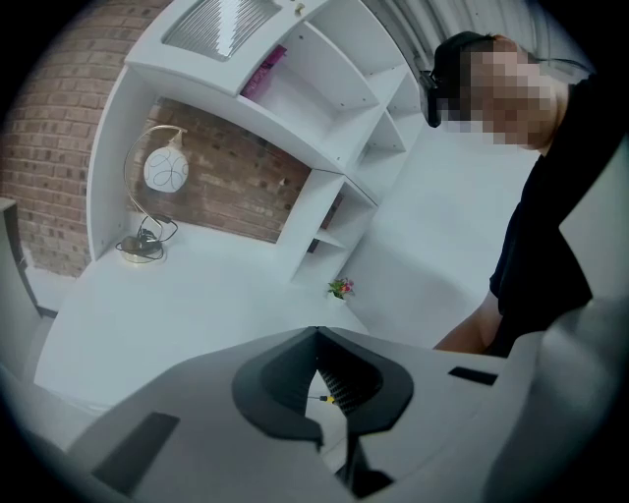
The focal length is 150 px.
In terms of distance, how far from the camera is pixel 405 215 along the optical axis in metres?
0.747

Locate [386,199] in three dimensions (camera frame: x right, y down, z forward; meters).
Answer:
(0.453, -0.328, 0.844)

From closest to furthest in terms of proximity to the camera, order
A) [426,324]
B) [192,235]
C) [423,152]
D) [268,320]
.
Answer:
1. [268,320]
2. [192,235]
3. [426,324]
4. [423,152]

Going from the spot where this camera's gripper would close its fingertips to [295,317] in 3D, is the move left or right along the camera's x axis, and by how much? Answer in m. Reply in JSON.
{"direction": "left", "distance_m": 0.075}

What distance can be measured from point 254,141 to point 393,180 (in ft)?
2.207

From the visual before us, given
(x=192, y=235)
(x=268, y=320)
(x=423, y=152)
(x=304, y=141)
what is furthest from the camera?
(x=423, y=152)

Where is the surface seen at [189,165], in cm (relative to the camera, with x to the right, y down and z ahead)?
(-50.6, -35.1, 43.8)

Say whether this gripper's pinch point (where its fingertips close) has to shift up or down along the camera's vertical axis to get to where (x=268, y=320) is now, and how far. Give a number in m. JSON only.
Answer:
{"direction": "down", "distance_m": 0.161}

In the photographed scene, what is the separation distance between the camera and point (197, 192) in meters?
0.510

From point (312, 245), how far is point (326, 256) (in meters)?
0.140

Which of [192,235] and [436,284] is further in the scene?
[436,284]

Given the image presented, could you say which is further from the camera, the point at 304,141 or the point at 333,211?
the point at 333,211

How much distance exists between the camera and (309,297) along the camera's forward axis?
2.124ft

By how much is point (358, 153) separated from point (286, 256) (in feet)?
1.726

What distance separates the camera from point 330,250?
85.0 cm

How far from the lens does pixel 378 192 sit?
681 mm

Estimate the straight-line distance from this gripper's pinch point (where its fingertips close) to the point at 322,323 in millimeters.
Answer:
478

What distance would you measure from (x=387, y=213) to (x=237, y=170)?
839mm

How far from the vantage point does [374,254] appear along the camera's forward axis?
850 mm

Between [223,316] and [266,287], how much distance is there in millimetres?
222

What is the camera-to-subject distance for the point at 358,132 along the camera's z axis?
455mm

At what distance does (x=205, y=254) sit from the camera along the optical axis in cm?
52.6

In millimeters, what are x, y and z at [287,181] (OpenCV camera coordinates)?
(-139, -367, 712)

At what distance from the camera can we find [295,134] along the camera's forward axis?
1.115 feet

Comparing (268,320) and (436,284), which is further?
(436,284)

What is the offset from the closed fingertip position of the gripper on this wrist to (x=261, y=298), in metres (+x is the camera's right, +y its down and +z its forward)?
(-0.195, 0.112, 0.388)

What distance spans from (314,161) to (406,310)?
824 millimetres
